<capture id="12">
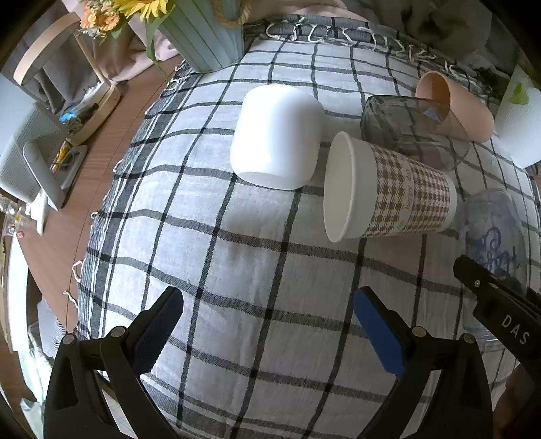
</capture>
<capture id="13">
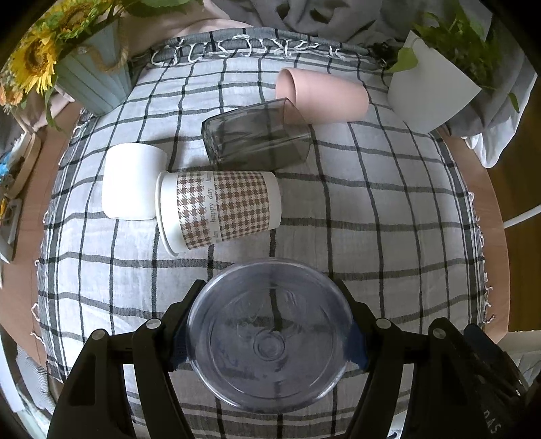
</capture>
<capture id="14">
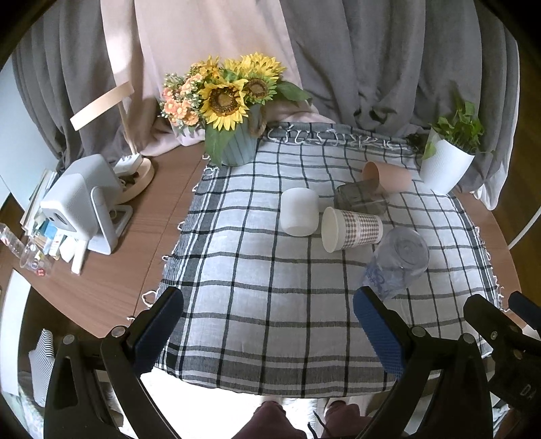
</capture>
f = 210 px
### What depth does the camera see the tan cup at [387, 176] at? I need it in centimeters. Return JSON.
{"value_cm": 36.7}

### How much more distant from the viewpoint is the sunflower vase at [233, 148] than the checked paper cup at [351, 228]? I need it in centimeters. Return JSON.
{"value_cm": 15.5}

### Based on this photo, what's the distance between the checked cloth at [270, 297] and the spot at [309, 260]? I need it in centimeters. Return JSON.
{"value_cm": 8.7}

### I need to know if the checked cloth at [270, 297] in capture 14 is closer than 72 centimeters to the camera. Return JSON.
{"value": true}

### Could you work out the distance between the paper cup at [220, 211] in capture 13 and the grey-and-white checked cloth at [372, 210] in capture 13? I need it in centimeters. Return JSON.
{"value_cm": 16.5}

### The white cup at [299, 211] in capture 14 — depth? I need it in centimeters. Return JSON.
{"value_cm": 32.3}

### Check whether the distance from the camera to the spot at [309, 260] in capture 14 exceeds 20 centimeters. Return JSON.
{"value": true}

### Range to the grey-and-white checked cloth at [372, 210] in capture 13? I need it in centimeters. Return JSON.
{"value_cm": 21.1}

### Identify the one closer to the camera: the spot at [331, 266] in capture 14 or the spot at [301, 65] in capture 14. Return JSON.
{"value": "spot at [331, 266] in capture 14"}

